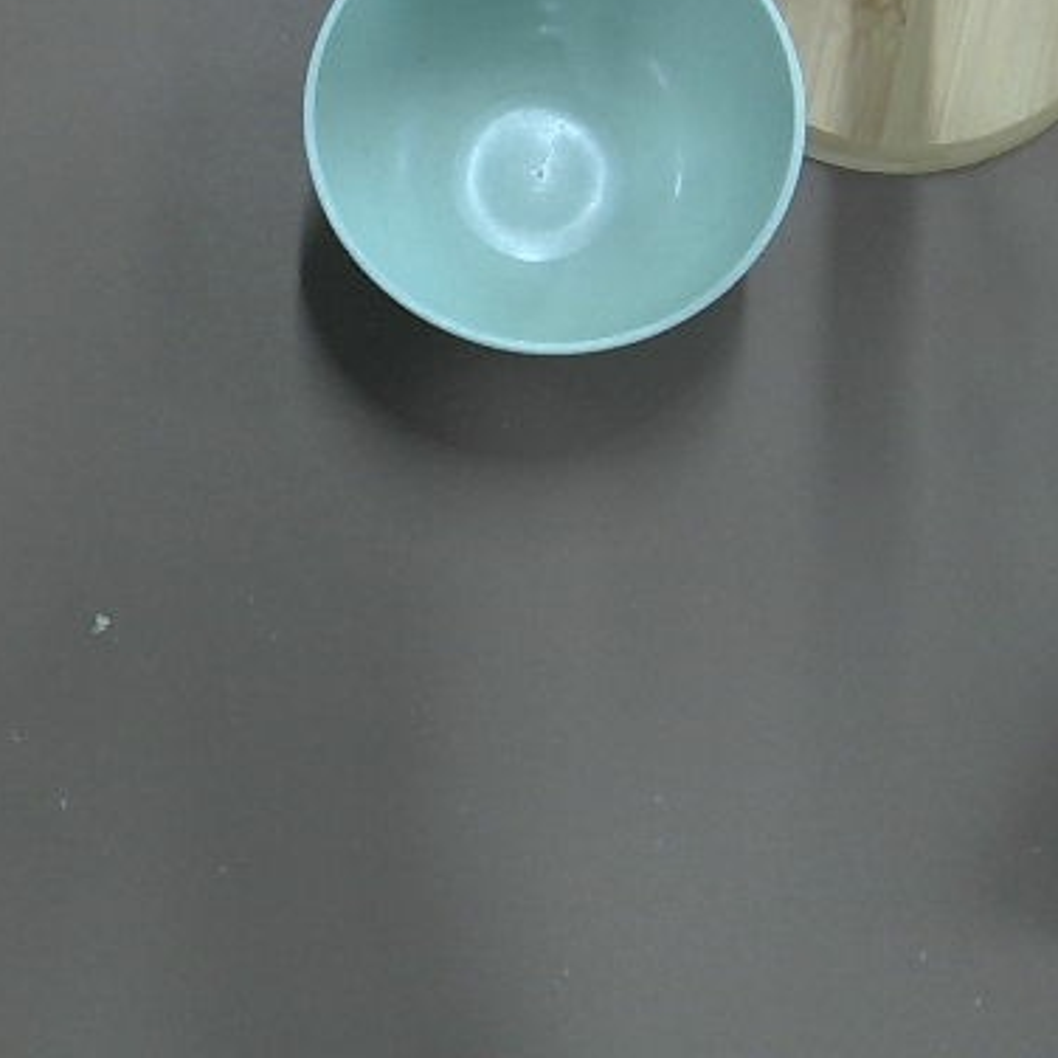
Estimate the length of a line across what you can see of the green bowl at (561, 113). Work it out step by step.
Physical size ~ 13.4 cm
Edges: (305, 118), (803, 118)
Size in the image = 803 - 305 = 498 px
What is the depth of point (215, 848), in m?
0.376
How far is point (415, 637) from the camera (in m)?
0.384
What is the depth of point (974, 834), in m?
0.367
